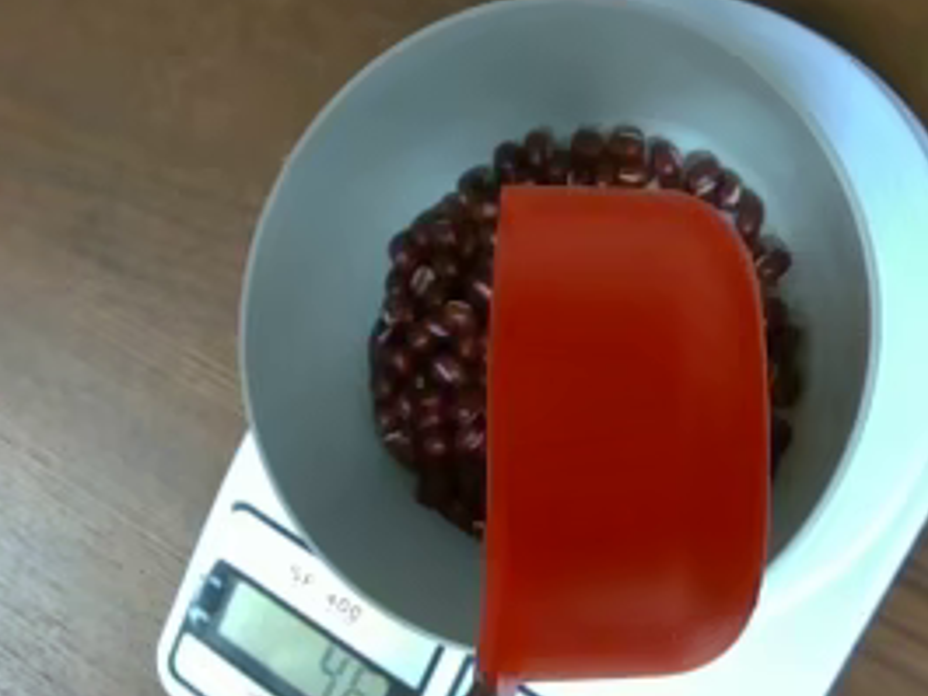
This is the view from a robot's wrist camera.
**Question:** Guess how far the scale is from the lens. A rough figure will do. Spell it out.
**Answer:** twenty-nine centimetres

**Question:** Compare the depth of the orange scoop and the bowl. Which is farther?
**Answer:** the bowl

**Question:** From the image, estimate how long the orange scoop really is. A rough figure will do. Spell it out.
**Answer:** four centimetres

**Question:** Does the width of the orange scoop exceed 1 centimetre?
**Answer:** yes

